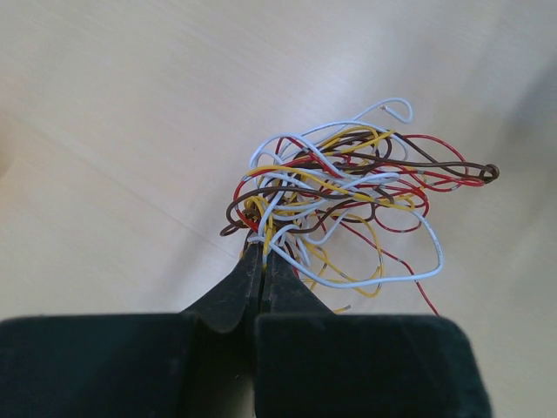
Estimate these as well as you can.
> camera to the spot at (197,23) distance pls
Answer in cm.
The camera sees the spot at (197,23) at a depth of 23.8cm.
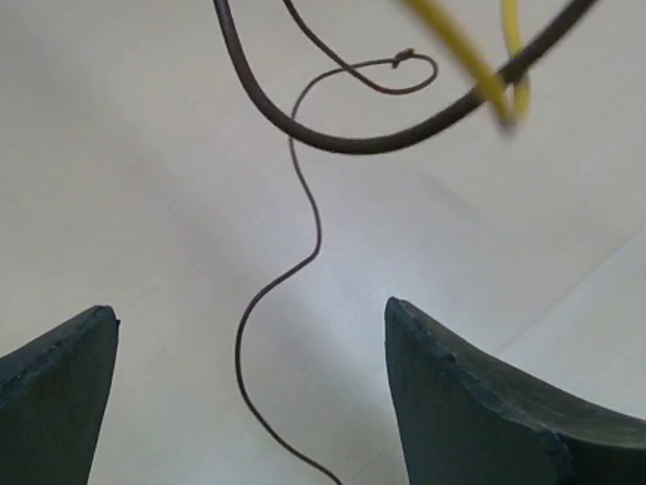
> camera to the spot at (21,240) distance pls
Answer in cm.
The camera sees the spot at (21,240) at a depth of 34.7cm.
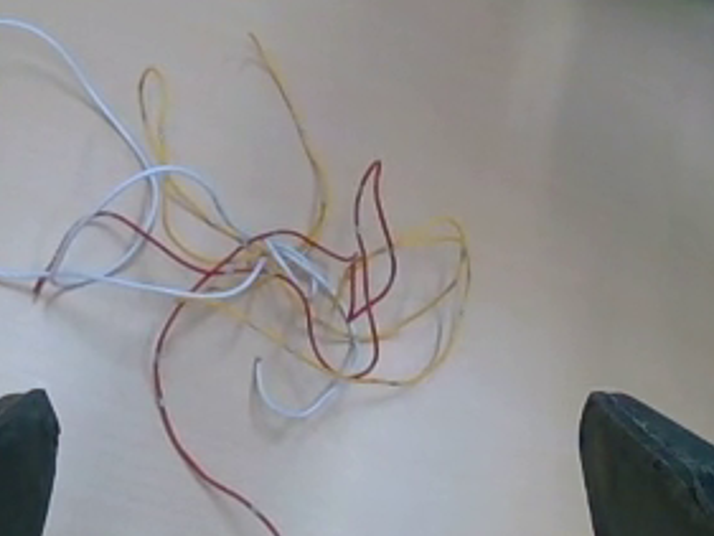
> camera to the spot at (651,509) distance pls
Answer in cm.
The camera sees the spot at (651,509) at a depth of 11.5cm.
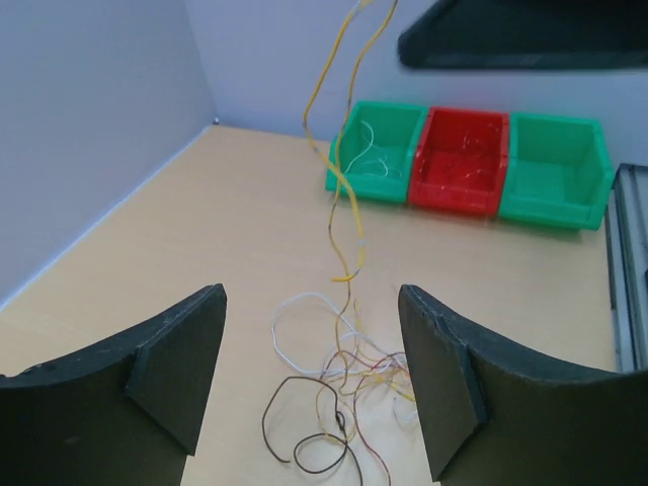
> camera to the spot at (145,87) distance pls
Answer in cm.
The camera sees the spot at (145,87) at a depth of 64.9cm.
